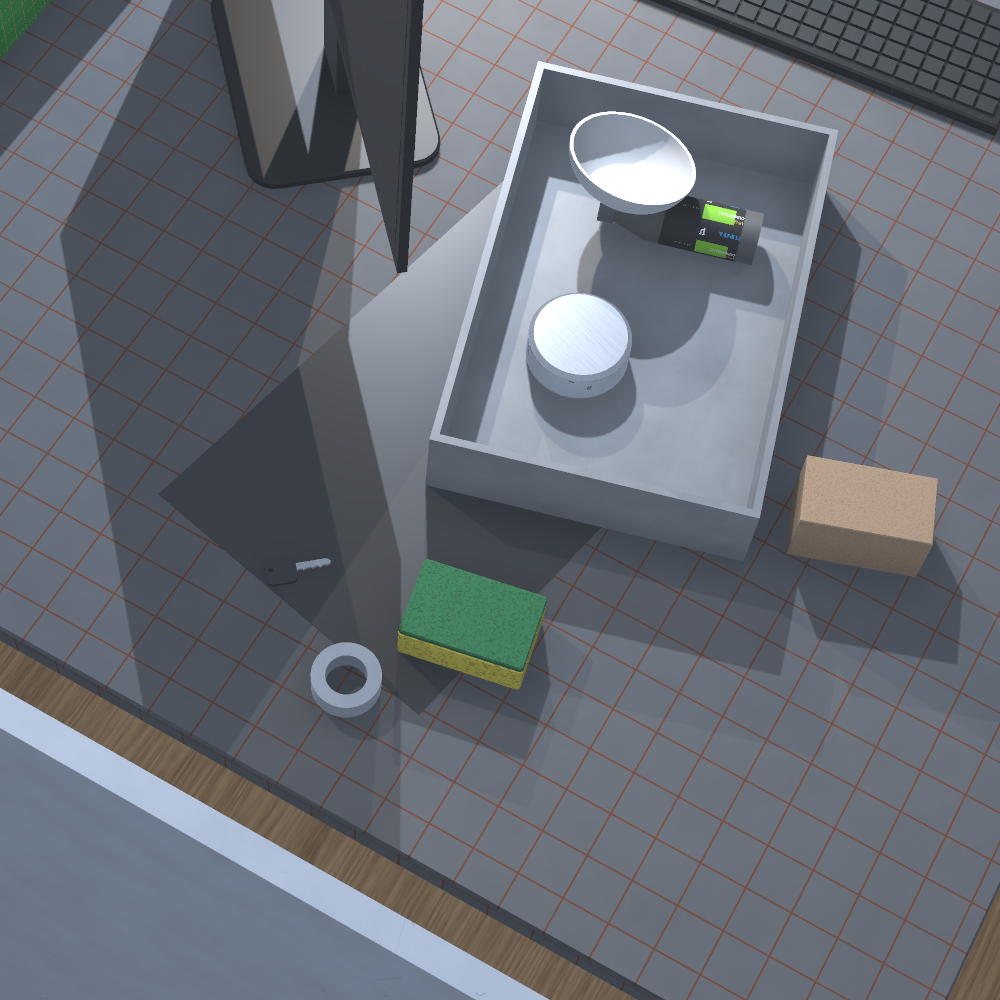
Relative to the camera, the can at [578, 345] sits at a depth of one hundred eighty-three centimetres.
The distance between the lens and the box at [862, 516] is one hundred seventy-five centimetres.
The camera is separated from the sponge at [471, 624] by one hundred seventy centimetres.
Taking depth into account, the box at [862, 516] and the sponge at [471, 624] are thirty-two centimetres apart.
